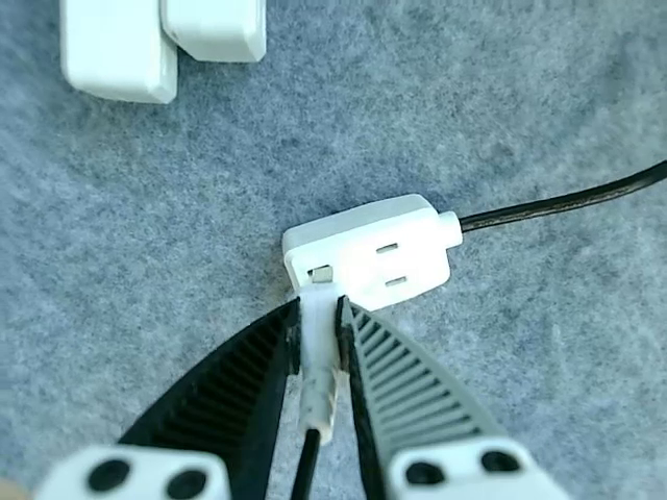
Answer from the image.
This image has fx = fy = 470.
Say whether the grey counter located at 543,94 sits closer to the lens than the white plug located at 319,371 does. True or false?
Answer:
False
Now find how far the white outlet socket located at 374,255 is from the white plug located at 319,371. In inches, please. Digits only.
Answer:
1.4
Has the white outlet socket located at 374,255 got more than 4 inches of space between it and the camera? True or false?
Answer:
True
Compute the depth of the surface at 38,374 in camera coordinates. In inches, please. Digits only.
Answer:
6.2
